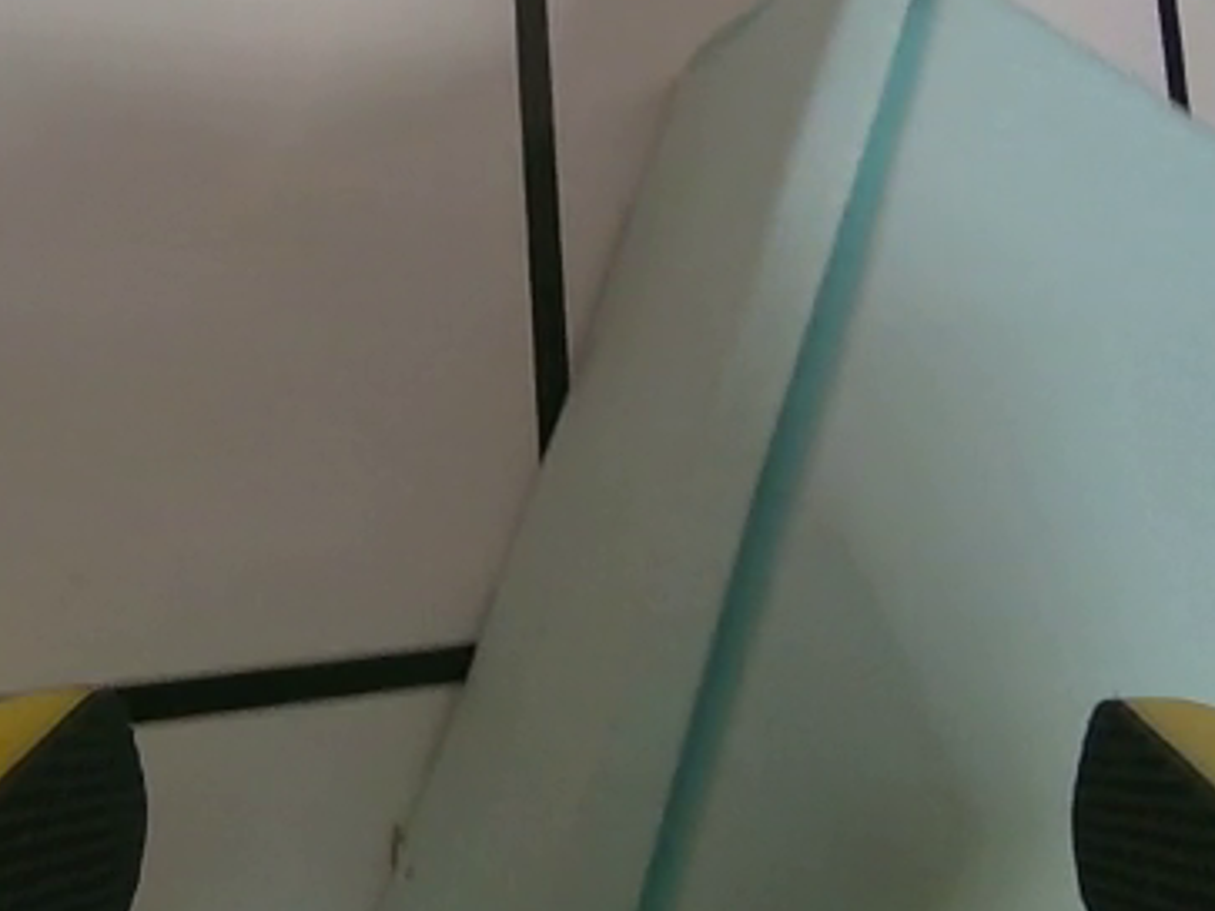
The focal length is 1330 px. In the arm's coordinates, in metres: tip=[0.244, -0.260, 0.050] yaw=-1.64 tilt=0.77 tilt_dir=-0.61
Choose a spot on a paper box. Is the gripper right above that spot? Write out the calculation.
Paper box: at (1132, 470)
Going straight down, the gripper lands at: (577, 746)
Offset right in the image ≈ 0.053 m
Offset up in the image ≈ 0.021 m
Image right, in the arm's axes = (cos(yaw), sin(yaw)) = (cos(-1.64), sin(-1.64)) = (-0.069, -0.998)
Image up, in the arm's axes = (-sin(yaw), cos(yaw)) = (0.998, -0.069)
Move = offset right * image right + offset up * image up = 0.053 * (-0.069, -0.998) + 0.021 * (0.998, -0.069) = (0.017, -0.054) m
Goal = tip + move = (0.244, -0.260) + (0.017, -0.054) = (0.261, -0.314) m
Length of the move = sqrt(0.017^2 + (-0.054)^2) = 0.057 m
Lined up (within 0.02 m)? 0.057 >= 0.02, so no
